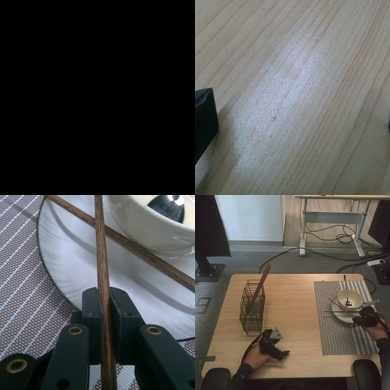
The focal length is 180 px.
the plate at pixel <70, 264> depth:
149 millimeters
pixel <17, 254> z distance from camera:
159 millimeters
camera depth of pixel <133, 338>:
77 millimeters
range to pixel <151, 260>:
128 millimeters
pixel <126, 357> camera range:
78 millimeters
